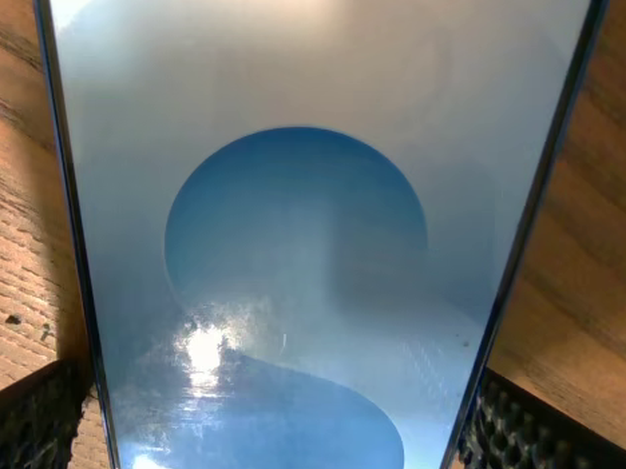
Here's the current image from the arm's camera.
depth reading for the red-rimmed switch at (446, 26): not in frame
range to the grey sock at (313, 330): not in frame
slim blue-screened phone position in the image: (294, 193)
